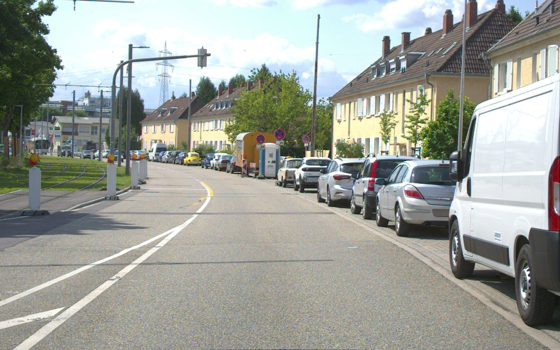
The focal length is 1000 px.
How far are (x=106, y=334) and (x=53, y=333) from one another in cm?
43

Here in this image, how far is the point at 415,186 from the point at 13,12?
35.6 metres

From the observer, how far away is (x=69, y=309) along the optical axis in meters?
9.42

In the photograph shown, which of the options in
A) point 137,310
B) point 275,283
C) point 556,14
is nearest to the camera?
point 137,310

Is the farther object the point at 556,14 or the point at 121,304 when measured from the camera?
the point at 556,14

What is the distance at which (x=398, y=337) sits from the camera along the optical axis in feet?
26.9

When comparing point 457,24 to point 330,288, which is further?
point 457,24

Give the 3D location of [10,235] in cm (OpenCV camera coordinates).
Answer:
(-482, 115, 1802)

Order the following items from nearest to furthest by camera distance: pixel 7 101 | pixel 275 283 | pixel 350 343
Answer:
pixel 350 343
pixel 275 283
pixel 7 101

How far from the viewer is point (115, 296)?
34.0ft

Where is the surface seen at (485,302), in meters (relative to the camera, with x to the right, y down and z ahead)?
(2.11, 1.33, 10.18)

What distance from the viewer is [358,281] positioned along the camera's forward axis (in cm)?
1171

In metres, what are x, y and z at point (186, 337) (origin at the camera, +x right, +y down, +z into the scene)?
(-0.75, 1.36, 8.24)

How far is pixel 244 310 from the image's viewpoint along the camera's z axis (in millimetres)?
9575

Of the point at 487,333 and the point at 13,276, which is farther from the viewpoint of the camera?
the point at 13,276

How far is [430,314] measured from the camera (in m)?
9.32

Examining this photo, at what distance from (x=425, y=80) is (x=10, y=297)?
2040 inches

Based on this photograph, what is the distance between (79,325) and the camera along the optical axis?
28.3 feet

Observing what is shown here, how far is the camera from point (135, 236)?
1794 centimetres

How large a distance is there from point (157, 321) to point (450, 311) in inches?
111

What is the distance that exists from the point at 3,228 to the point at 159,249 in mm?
5386

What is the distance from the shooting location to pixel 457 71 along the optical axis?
55946 millimetres

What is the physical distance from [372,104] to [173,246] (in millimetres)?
58565
